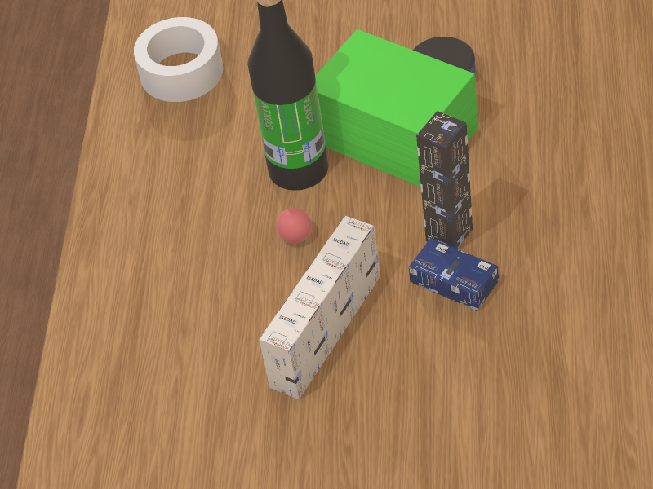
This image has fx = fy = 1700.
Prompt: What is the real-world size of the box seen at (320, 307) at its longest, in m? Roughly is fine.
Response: About 0.2 m

